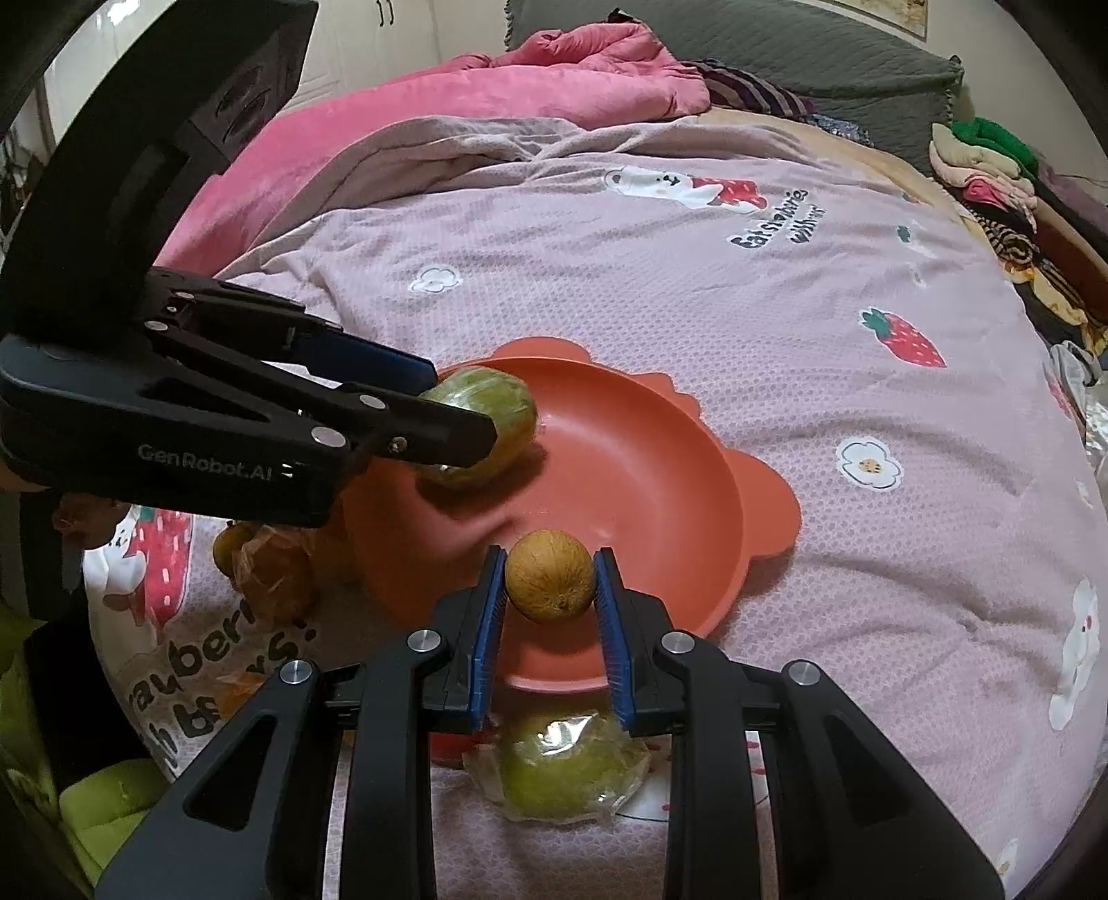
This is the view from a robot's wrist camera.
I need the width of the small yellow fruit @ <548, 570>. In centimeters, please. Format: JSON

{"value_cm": 2.3}

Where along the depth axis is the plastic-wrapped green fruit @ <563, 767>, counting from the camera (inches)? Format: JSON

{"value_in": 3.5}

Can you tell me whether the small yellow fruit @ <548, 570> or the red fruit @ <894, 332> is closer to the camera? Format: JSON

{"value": "small yellow fruit"}

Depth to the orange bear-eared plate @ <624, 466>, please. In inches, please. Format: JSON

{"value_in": 6.7}

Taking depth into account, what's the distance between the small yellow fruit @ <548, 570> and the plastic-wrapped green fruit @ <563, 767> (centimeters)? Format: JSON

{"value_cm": 5.4}

